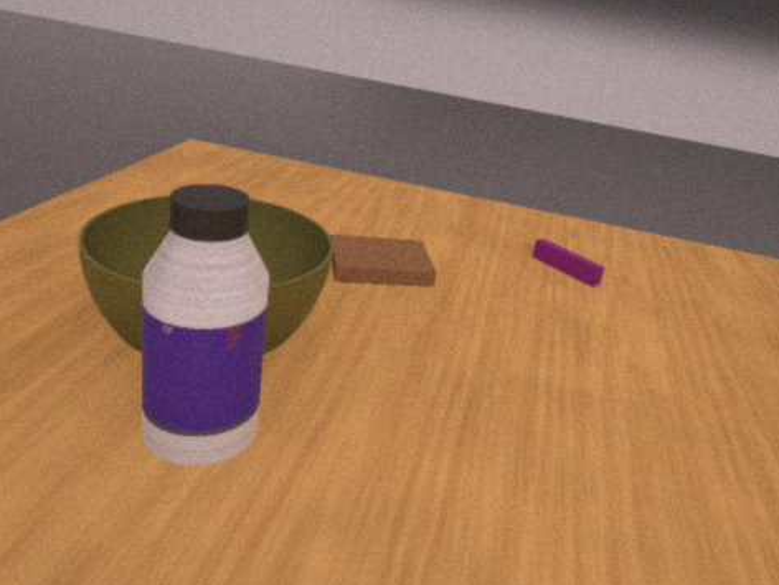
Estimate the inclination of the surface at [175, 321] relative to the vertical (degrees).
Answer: 1 degree
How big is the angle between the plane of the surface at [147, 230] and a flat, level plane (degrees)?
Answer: 77 degrees
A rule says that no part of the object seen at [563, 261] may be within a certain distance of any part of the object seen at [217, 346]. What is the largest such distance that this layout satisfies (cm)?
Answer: 29.0 cm
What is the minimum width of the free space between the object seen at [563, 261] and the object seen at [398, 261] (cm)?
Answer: 9.6 cm
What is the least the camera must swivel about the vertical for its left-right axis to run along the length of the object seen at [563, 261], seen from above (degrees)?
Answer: 49 degrees
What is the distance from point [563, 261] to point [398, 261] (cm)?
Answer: 13.9 cm
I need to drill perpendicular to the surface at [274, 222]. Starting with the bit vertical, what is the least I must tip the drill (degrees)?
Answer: 83 degrees
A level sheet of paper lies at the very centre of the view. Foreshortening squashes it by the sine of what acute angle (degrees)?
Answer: 27 degrees
